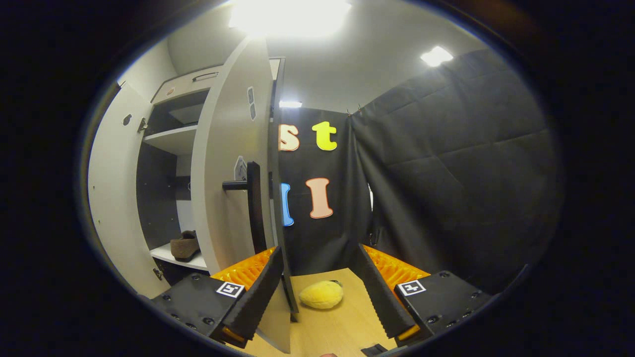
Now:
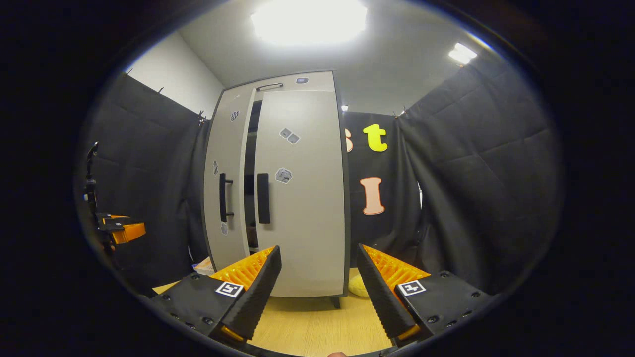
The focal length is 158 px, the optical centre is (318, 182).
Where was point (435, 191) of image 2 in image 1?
[387, 193]
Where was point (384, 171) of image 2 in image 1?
[332, 171]
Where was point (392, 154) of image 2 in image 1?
[342, 154]
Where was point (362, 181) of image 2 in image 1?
[308, 182]
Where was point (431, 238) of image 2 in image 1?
[385, 242]
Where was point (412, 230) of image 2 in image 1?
[364, 233]
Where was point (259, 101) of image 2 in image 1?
[196, 91]
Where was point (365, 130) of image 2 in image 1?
[314, 127]
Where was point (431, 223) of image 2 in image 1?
[384, 226]
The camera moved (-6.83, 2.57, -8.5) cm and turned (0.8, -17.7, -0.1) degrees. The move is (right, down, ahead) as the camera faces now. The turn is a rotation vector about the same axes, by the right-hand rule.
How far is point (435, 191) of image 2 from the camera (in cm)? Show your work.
Match in image 1: (387, 193)
Lens distortion: too large to triangulate
Depth by eye ~ 82.9 cm
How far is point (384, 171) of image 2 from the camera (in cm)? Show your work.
Match in image 1: (332, 171)
Lens distortion: small
With the camera's turn undone = (332, 171) rotated by (-0.8, 17.7, 0.1) degrees = (384, 173)
Parallax in y = 173 - 171 = 2 px, too small to triangulate
Depth by eye ~ 119.0 cm
